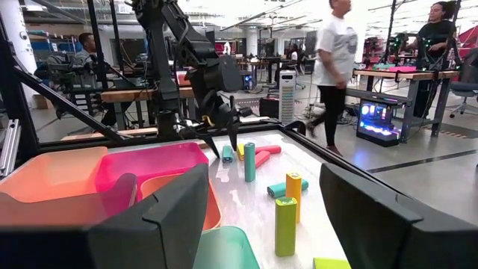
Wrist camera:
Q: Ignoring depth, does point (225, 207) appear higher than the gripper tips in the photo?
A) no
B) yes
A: A)
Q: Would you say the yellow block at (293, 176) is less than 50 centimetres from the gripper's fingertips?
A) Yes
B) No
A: A)
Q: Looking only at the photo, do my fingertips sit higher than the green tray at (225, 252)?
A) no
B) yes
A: B)
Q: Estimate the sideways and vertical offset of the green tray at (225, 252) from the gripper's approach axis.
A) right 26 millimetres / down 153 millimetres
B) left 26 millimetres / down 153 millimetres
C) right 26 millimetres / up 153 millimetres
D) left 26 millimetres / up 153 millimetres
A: B)
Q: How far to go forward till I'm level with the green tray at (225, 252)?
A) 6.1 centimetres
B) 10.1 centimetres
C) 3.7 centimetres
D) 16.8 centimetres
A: B)
